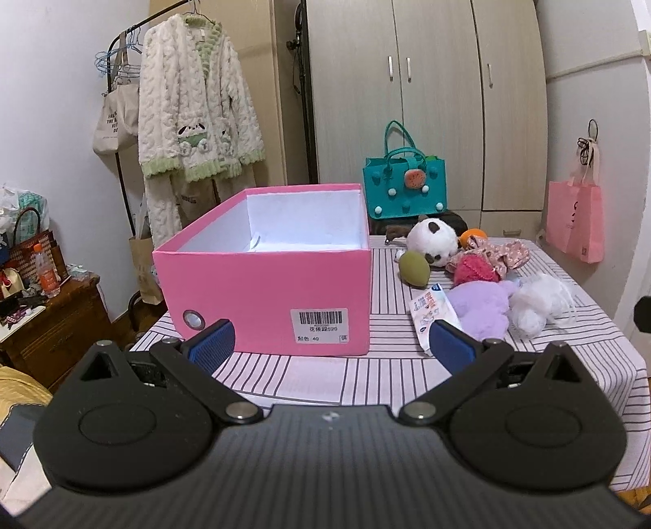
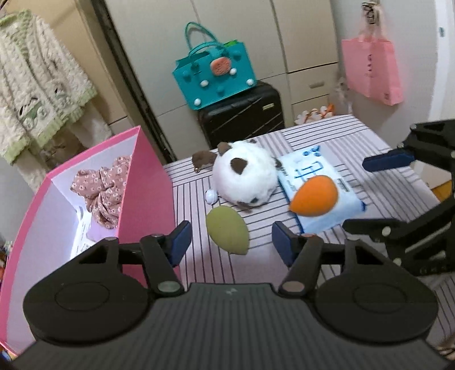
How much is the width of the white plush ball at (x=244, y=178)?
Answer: Around 8.6 cm.
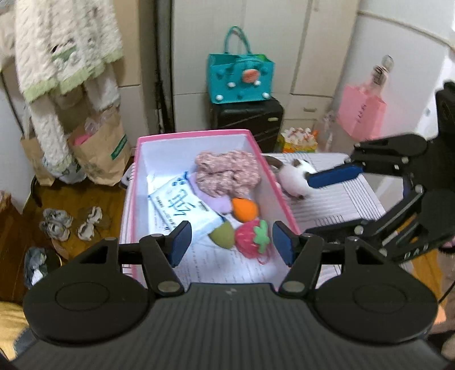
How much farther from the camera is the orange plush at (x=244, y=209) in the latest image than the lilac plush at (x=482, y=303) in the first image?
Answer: 7.3 cm.
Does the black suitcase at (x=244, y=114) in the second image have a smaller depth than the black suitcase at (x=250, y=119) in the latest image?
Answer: Yes.
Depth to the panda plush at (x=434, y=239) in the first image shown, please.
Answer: Around 40.9 cm.
